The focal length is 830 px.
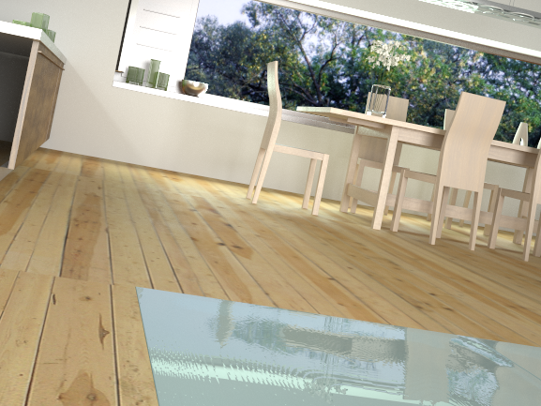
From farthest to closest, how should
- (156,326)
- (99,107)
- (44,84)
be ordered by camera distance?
(99,107)
(44,84)
(156,326)

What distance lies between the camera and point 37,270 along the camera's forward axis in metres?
2.46

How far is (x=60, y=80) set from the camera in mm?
7101

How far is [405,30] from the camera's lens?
815cm

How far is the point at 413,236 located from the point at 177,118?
264 centimetres

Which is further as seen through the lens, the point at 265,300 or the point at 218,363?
the point at 265,300

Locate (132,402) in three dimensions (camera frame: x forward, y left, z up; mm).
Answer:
(1559, 251, -361)

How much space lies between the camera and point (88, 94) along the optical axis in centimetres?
722

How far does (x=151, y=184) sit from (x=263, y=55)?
259cm

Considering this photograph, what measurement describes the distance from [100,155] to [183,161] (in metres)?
0.73

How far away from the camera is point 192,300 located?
248 centimetres

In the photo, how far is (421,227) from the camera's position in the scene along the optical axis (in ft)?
21.8

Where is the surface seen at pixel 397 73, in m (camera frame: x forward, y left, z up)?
(8.22, -1.26, 1.29)

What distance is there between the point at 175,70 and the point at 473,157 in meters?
3.25

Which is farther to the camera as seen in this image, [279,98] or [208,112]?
[208,112]

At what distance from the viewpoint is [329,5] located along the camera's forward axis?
7.66 meters

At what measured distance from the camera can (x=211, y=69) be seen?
784cm

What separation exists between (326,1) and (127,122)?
214cm

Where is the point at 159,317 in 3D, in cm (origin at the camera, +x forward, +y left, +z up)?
(221, 29, -30)

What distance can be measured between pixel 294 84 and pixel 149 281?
5615mm

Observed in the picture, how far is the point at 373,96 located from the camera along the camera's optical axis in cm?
609

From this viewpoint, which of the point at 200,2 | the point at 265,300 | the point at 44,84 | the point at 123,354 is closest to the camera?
the point at 123,354

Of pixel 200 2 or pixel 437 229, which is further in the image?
pixel 200 2
